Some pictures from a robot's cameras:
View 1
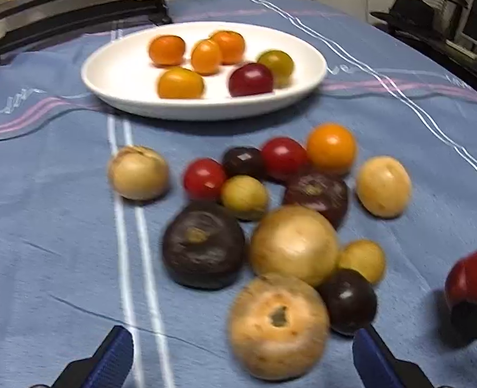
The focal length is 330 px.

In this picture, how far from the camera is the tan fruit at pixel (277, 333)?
It's roughly 11.7 centimeters from the lens.
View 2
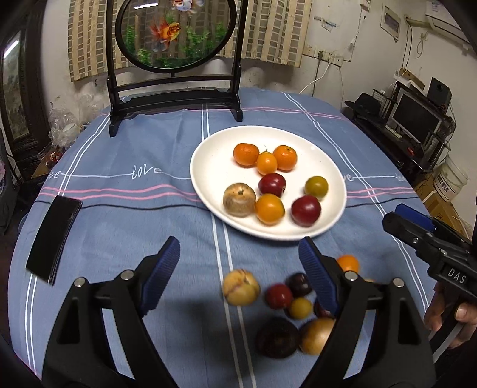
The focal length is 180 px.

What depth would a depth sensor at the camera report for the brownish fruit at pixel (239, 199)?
22.6 centimeters or so.
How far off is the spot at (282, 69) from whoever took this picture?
The camera is 96.4 centimeters from the spot at (282, 69).
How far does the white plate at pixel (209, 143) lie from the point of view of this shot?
I'd say 31.1 centimeters.
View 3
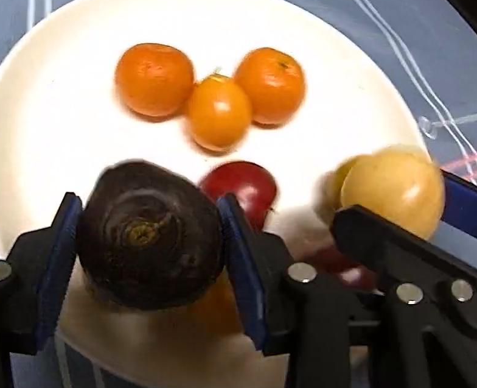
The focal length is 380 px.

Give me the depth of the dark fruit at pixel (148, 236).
Around 10.1 centimeters.
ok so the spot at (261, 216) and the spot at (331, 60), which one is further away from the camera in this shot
Probably the spot at (331, 60).
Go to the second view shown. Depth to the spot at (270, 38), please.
It's 69.8 centimeters away.
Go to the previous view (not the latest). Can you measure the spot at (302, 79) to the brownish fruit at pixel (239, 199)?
That's roughly 117.3 centimeters.
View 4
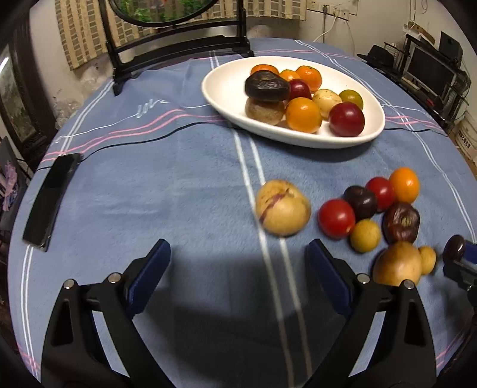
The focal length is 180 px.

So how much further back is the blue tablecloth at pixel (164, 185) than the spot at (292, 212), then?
Just about 5.0 centimeters.
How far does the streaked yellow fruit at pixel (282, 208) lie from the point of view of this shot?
10.9 centimeters, roughly.
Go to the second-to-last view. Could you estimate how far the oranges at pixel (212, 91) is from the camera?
Maybe 18.3 centimeters.
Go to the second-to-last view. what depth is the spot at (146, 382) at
12.1 centimeters, roughly.
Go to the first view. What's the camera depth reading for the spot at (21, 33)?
Around 43.5 centimeters.
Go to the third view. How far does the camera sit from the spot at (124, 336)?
Estimated at 13.5 centimeters.
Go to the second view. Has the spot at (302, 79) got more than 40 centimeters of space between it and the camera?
yes
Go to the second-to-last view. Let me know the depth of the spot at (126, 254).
10.0 centimeters.
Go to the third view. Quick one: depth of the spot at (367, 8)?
33.0 centimeters from the camera.
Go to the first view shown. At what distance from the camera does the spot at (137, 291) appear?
I'd estimate 15.6 centimeters.
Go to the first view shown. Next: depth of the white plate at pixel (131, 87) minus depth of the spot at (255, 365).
The white plate at pixel (131, 87) is 20.0 centimeters farther back.
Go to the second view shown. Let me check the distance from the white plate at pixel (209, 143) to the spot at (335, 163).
26.8 centimeters
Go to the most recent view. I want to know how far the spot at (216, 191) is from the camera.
About 15.2 centimeters.
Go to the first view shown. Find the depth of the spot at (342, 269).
Roughly 14.7 centimeters from the viewpoint.
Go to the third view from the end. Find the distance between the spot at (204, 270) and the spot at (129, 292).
Somewhere around 14.1 centimeters.
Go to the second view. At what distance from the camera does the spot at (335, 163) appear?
Roughly 35.8 centimeters.
